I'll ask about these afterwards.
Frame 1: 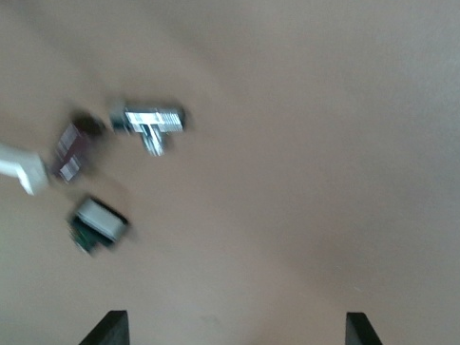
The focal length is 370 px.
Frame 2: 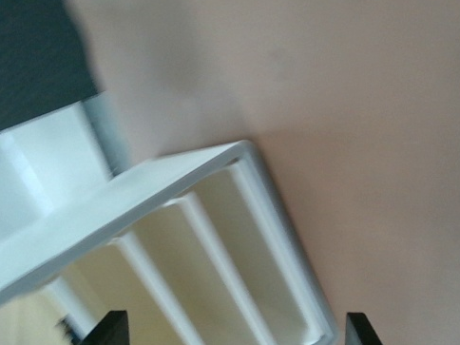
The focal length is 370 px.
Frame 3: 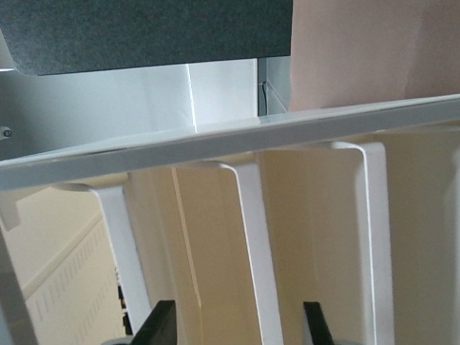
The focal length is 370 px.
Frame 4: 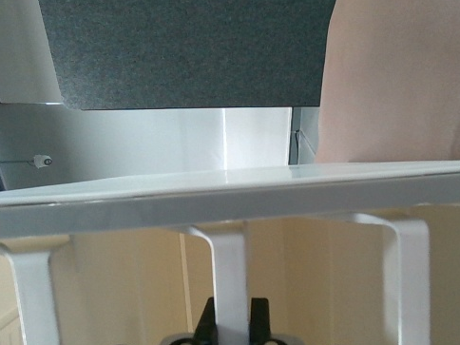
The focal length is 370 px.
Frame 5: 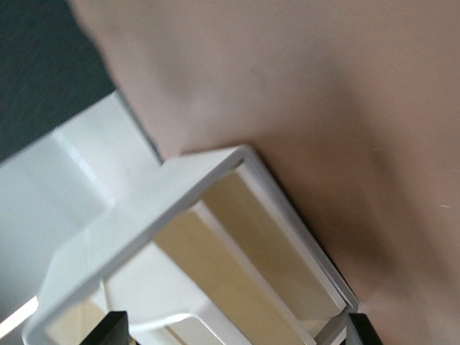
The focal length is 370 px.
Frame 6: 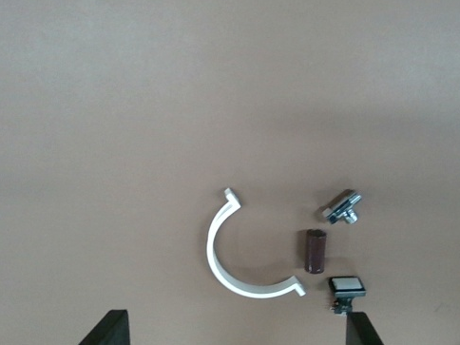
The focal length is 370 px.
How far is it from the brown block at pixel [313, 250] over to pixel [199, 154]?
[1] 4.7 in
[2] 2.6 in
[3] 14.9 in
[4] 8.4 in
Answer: [4] 8.4 in
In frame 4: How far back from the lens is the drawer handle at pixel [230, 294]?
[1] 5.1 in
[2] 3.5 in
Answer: [1] 5.1 in
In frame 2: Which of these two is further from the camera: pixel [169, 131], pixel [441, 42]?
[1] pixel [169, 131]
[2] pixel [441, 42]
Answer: [1] pixel [169, 131]
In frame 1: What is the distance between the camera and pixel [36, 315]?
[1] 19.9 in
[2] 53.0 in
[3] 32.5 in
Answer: [1] 19.9 in
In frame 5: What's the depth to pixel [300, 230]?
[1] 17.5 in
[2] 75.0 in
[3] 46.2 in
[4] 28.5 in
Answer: [1] 17.5 in
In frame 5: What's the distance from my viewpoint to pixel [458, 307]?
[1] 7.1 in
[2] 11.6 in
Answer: [2] 11.6 in
